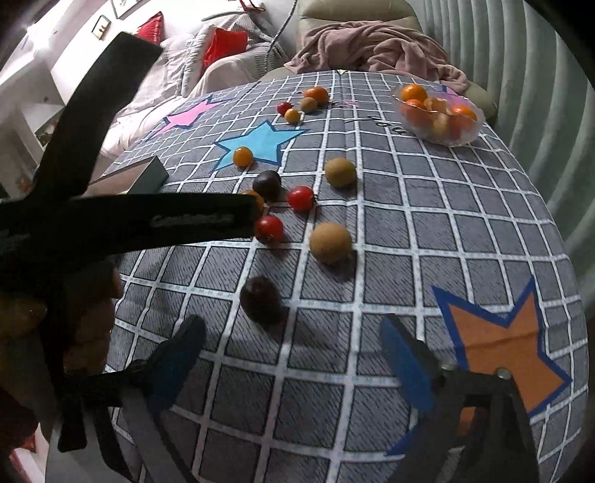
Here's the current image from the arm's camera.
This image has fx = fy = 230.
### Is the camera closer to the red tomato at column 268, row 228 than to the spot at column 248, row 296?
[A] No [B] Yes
A

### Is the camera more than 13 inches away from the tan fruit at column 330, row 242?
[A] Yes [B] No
B

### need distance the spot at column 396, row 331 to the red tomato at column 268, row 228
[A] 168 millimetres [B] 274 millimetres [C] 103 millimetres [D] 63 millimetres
C

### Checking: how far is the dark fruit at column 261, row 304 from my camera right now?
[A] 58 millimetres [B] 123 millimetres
B

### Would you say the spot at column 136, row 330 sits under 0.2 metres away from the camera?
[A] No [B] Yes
B

